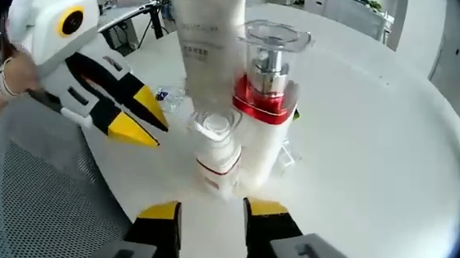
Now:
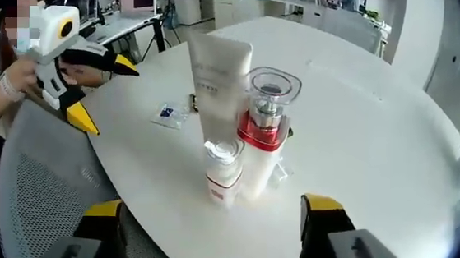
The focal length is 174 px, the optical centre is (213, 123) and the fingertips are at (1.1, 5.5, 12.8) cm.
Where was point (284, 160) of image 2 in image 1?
[291, 144]
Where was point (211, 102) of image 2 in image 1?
[200, 69]
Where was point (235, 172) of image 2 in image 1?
[232, 155]
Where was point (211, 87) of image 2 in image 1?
[199, 50]
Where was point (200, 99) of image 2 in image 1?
[188, 68]
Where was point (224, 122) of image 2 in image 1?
[216, 92]
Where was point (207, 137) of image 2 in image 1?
[196, 110]
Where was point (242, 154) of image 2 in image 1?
[239, 130]
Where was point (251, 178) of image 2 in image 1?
[252, 162]
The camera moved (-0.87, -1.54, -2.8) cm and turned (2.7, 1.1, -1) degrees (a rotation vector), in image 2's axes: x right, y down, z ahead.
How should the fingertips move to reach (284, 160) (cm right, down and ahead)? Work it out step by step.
In image 1: (291, 144)
Lens distortion: small
With the camera's turn undone = (291, 144) rotated by (-2.7, -1.1, 1) degrees = (287, 153)
Shift in y = 153 - 160 = -7 px, too small to triangulate
Depth: about 24.6 cm
Right of the camera: about 11.0 cm
Down from the camera: about 5.7 cm
From the fingertips = (right, down, depth) - fingertips = (11.0, 5.7, 24.6) - (1.1, 5.5, 12.8) = (9.9, 0.2, 11.8) cm
Between the fingers? no
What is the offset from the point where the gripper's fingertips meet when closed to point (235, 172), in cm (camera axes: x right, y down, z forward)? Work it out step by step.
In image 1: (232, 155)
Lens distortion: small
With the camera's turn undone = (232, 155) rotated by (-2.7, -1.1, 1) degrees = (228, 164)
Shift in y = 164 - 172 = -8 px, too small to triangulate
Depth: about 13.8 cm
Right of the camera: about 1.9 cm
Down from the camera: about 4.1 cm
From the fingertips = (right, down, depth) - fingertips = (1.9, 4.1, 13.8) - (1.1, 5.5, 12.8) = (0.8, -1.4, 1.0) cm
Between the fingers? maybe
